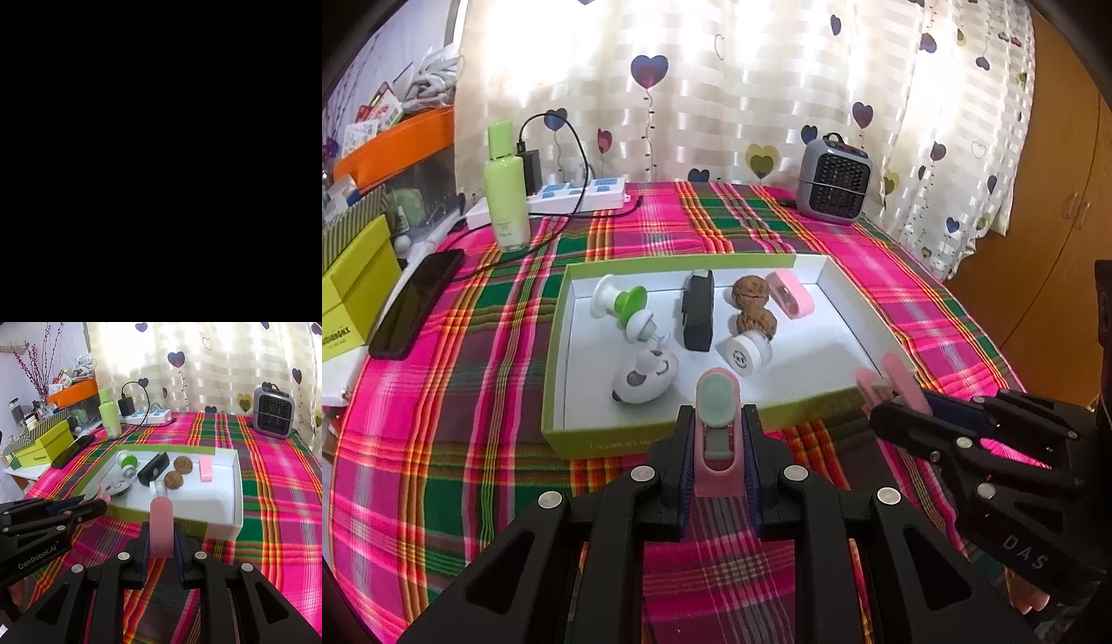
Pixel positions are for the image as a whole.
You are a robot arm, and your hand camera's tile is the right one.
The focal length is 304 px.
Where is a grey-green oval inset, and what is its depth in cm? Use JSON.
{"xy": [717, 436], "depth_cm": 10.5}
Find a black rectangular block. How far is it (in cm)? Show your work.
Location: (698, 313)
Opposite edges: (679, 310), (713, 311)
Size in pixels = √((713 − 679)² + (311 − 310)²) = 34 px
Real size ≈ 2.5 cm
Depth = focal length × real size ÷ size in pixels = 304 × 2.5 ÷ 34 = 22.4 cm
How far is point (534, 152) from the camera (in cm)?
31.7
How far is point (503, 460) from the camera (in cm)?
13.8
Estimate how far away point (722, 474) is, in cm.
10.0
